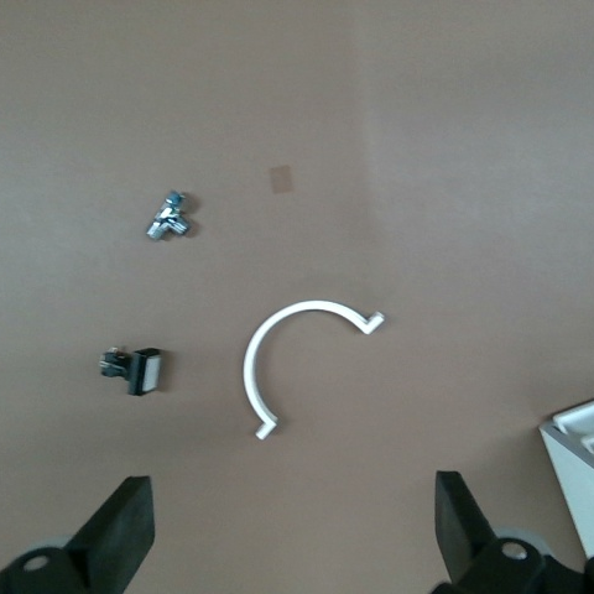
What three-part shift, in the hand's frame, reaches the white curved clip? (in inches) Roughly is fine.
Right by 2 in, up by 0 in and forward by 15 in.
